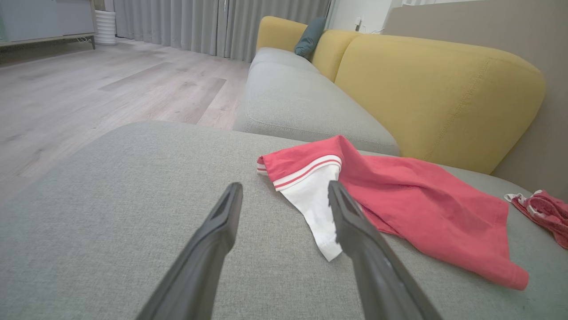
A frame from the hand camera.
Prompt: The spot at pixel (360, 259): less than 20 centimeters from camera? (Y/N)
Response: Y

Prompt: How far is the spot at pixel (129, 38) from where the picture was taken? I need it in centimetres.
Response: 320.6 centimeters

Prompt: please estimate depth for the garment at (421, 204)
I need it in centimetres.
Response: 28.7 centimeters

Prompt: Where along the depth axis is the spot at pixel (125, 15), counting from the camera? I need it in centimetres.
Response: 304.7 centimeters

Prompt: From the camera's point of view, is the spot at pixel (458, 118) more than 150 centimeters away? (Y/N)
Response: N

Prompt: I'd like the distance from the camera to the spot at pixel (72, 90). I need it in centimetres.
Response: 131.7 centimeters

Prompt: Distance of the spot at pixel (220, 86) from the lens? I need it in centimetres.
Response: 203.6 centimeters

